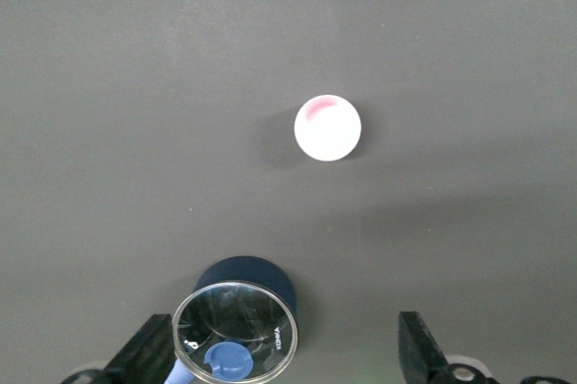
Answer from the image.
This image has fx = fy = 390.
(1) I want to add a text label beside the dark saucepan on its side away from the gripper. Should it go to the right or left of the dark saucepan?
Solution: left
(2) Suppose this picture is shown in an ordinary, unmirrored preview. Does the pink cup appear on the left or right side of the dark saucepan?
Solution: right
